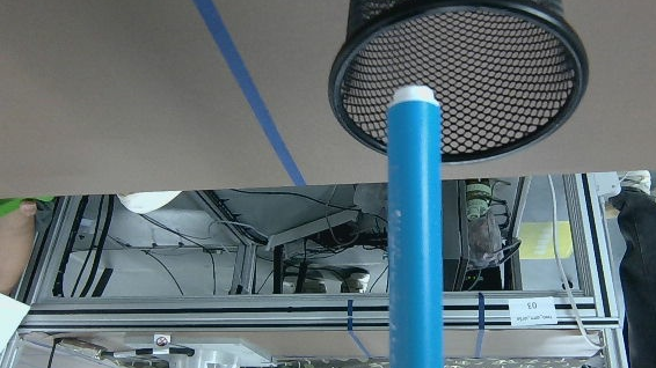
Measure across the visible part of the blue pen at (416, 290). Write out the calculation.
Real size ≈ 1.4 cm
Edges: (389, 290), (442, 290)
Size in the image = 442 - 389 = 53 px
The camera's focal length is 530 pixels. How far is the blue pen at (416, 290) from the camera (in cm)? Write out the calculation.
Distance from the camera = focal length · real size / size in the image = 530 · 1.4 / 53 = 14.0 cm
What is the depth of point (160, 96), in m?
0.350
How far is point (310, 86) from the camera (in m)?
0.336
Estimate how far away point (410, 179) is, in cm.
14.0
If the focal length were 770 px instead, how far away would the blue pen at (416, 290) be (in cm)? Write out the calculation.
Distance from the camera = focal length · real size / size in the image = 770 · 1.4 / 53 = 20.3 cm
